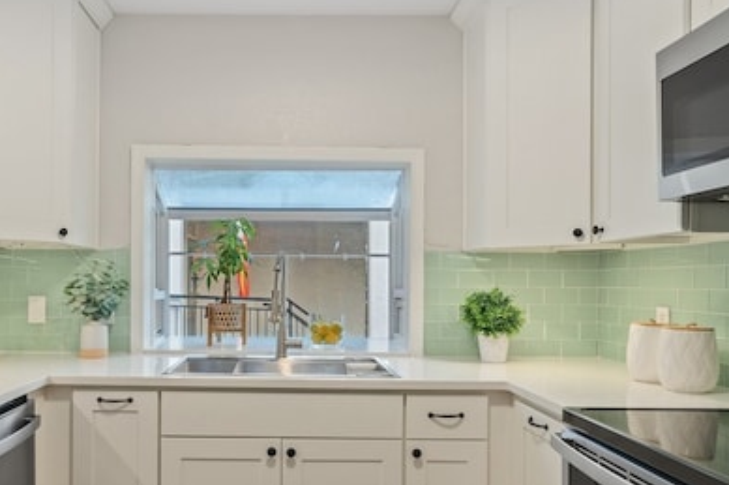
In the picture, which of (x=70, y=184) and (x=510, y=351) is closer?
(x=70, y=184)

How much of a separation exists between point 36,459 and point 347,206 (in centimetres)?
177

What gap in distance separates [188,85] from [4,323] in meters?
1.31

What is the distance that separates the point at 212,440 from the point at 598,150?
5.41 ft

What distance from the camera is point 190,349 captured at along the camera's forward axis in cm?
285

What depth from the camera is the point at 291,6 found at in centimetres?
276

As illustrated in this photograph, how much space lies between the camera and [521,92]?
8.23ft

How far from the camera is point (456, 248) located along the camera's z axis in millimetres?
2866

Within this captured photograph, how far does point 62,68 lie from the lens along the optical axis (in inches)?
93.3

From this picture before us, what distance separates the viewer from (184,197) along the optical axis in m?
3.05

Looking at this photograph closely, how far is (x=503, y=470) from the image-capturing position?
2.18 m

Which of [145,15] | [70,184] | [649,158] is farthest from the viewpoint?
[145,15]

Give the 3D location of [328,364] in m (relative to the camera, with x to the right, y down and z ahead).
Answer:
(-0.15, 0.52, 2.69)

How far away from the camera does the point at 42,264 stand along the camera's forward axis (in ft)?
8.72

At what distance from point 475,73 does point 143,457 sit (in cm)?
197

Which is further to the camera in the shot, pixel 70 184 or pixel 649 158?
pixel 70 184

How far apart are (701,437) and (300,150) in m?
1.89

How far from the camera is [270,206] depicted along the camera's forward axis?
3097mm

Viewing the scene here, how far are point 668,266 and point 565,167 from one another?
0.51m

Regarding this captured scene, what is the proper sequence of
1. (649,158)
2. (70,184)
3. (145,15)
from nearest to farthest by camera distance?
(649,158) < (70,184) < (145,15)

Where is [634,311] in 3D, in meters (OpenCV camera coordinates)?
(1.04, 0.28, 2.61)

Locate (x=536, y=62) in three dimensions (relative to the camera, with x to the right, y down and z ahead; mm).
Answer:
(615, -646, 2488)

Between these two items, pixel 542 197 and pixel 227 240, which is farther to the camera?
pixel 227 240
